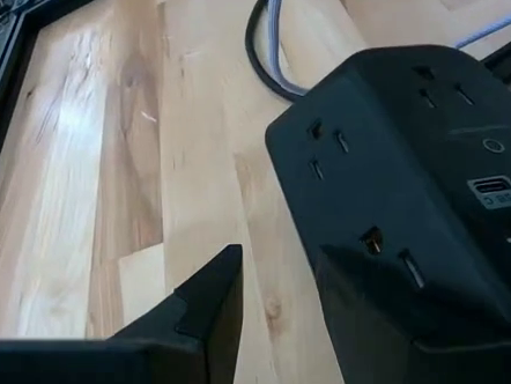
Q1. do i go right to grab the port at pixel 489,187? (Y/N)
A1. Y

